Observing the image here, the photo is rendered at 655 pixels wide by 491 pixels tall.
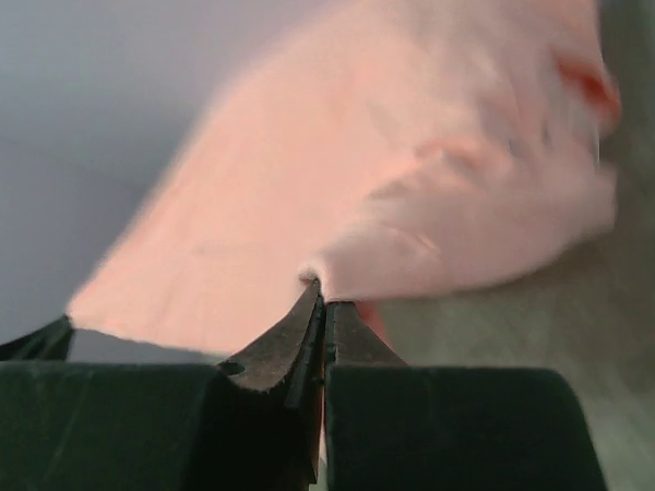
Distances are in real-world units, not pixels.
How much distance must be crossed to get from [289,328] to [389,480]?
0.232 feet

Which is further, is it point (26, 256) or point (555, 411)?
point (26, 256)

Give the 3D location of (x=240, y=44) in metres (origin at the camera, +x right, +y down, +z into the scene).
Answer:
(-0.114, -0.266, 0.562)

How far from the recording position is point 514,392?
32 millimetres

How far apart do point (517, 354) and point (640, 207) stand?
17.7 centimetres

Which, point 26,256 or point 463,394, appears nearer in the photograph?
point 463,394

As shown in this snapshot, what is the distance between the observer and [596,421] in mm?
351

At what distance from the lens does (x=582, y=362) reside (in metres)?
0.373

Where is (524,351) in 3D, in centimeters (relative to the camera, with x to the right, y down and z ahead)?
(19.4, 10.5, 41.5)

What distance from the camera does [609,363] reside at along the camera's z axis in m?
0.357

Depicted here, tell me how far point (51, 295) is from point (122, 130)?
32.9 cm

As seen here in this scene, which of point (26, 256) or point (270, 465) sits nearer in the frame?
point (270, 465)

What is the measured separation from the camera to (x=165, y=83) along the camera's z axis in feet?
2.090

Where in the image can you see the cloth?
[423,184]

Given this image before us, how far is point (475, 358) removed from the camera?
45.3cm

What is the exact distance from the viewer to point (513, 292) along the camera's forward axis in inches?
17.46

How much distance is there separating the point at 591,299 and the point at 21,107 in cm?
85.8

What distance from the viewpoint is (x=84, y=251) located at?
0.851m
